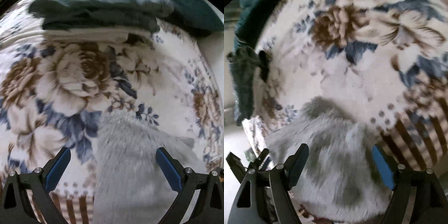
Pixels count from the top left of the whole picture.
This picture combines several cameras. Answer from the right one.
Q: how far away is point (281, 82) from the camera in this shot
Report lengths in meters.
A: about 0.390 meters
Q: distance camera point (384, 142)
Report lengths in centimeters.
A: about 23.7 centimeters
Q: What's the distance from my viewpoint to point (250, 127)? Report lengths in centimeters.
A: about 68.7 centimeters
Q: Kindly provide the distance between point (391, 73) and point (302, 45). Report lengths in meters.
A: about 0.304 meters
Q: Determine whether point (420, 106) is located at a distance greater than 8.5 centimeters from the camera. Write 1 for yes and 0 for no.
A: 1
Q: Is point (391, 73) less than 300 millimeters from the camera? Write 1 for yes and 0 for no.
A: 1
